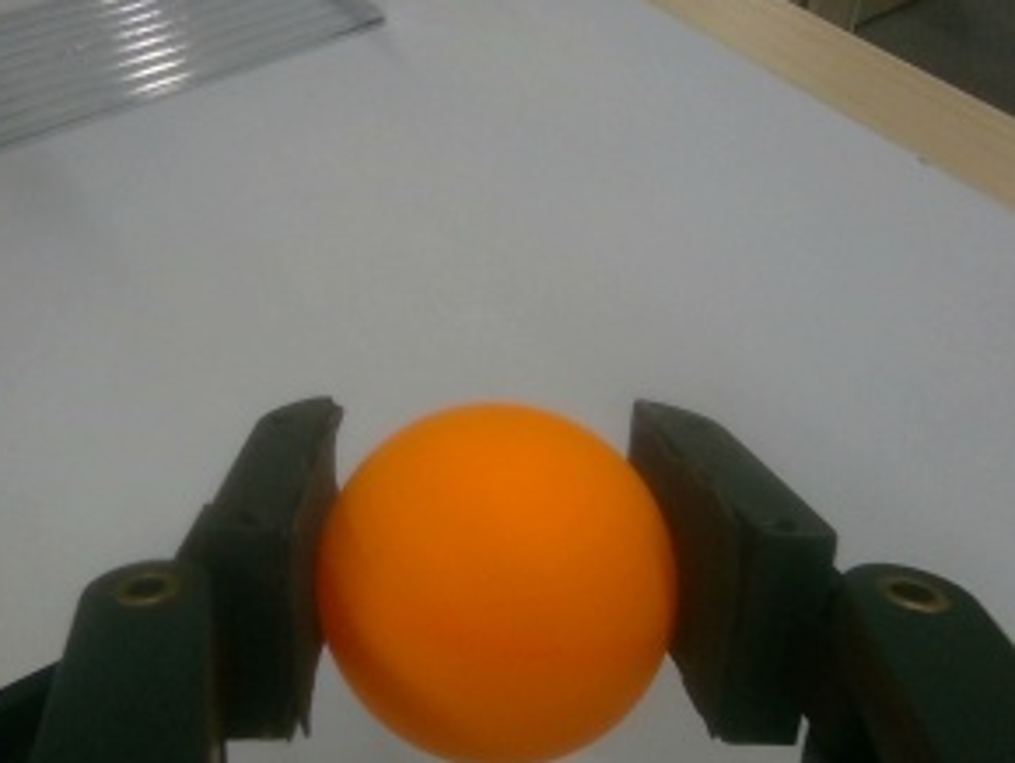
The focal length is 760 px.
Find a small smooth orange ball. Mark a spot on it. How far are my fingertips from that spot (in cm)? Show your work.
Where the fingertips would meet: pixel (471, 450), depth ≈ 11.2 cm
Small smooth orange ball: pixel (498, 568), depth ≈ 7.3 cm
Ahead = object depth − fingertip depth = 7.3 − 11.2 = -3.9 cm
Right of the fingertips ≈ 0.0 cm
Down from the fingertips ≈ 0.9 cm
Straight-line distance = √(ahead² + right² + down²) = √((-3.9)² + 0.0² + 0.9²) = 4.0 cm
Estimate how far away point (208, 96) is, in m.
0.292
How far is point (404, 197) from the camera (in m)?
0.260
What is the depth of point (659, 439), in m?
0.090
